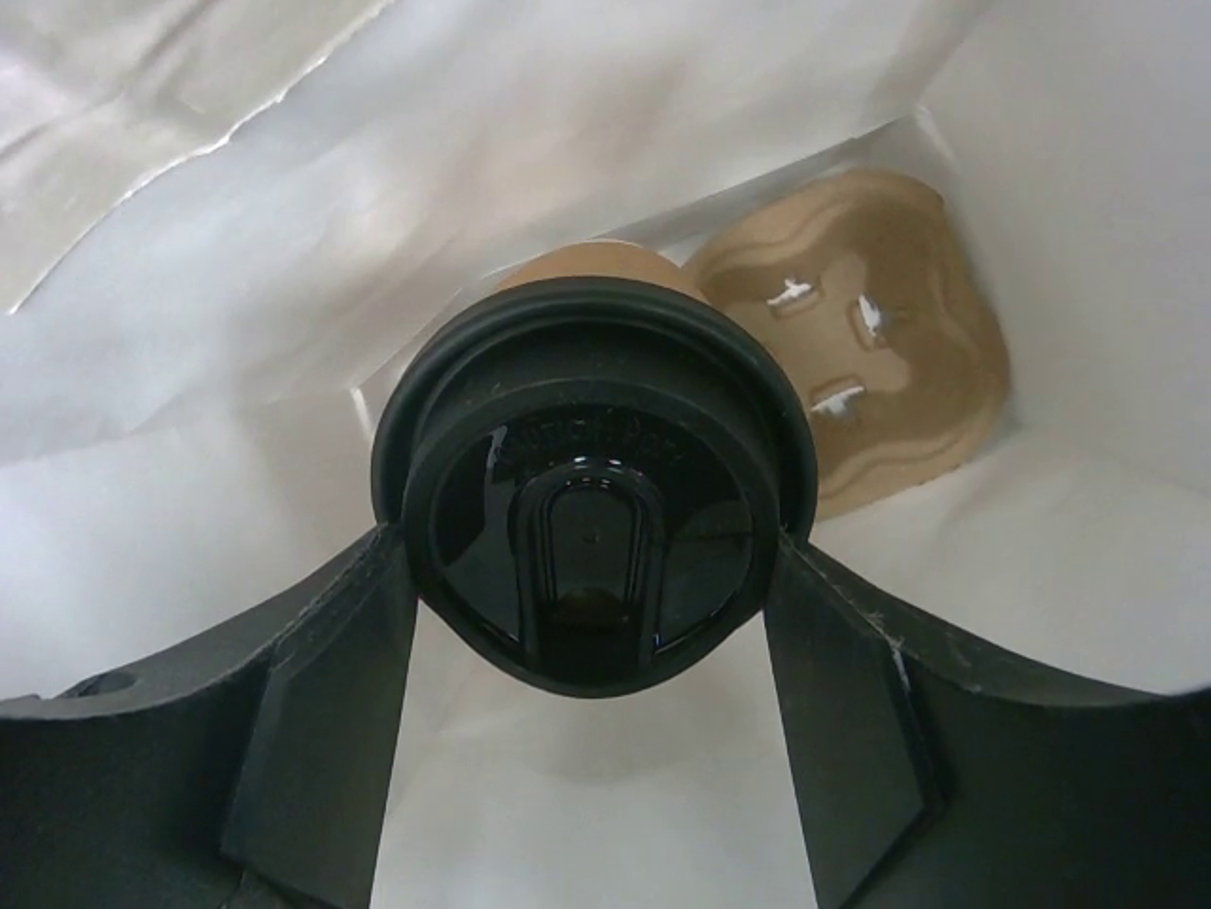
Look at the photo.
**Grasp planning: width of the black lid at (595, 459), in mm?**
80 mm

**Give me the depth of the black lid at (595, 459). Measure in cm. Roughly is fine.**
13 cm

